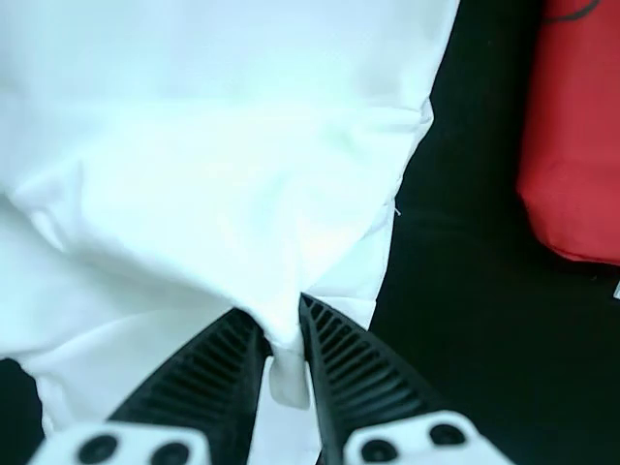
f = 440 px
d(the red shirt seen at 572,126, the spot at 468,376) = 11 centimetres
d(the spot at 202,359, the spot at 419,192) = 12 centimetres
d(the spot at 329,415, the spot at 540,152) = 14 centimetres
